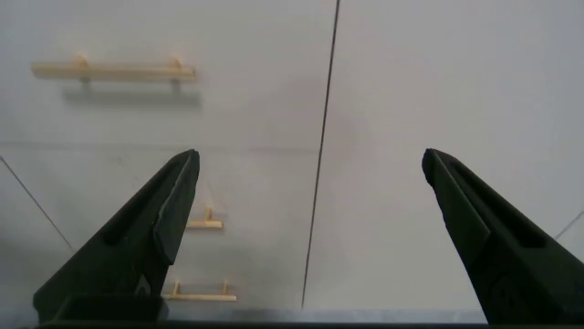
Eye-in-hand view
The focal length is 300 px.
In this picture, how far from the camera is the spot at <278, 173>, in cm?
around 39.9 cm
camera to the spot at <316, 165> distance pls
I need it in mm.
around 392 mm
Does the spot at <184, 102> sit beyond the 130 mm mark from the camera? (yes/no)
yes
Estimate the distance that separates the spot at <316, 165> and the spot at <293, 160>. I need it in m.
around 0.032 m
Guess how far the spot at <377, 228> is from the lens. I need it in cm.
around 48.6 cm
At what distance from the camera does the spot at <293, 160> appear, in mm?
around 385 mm
